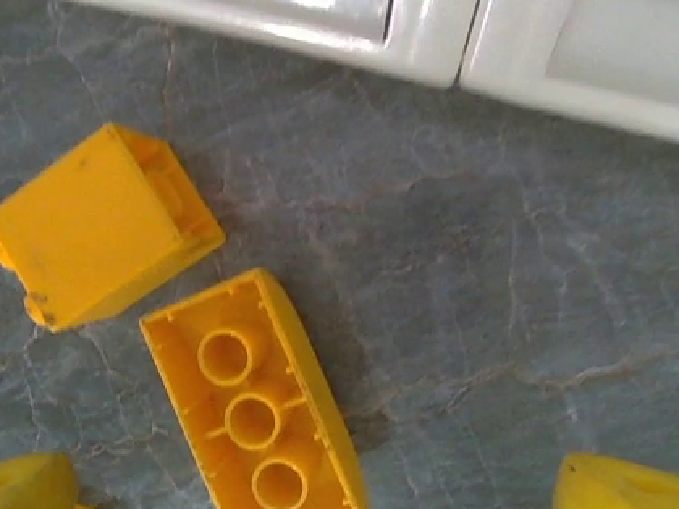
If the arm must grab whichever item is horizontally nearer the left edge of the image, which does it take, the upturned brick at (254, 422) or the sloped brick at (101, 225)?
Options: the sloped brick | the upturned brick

the sloped brick

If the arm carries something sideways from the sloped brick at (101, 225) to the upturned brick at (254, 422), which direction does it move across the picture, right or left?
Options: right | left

right

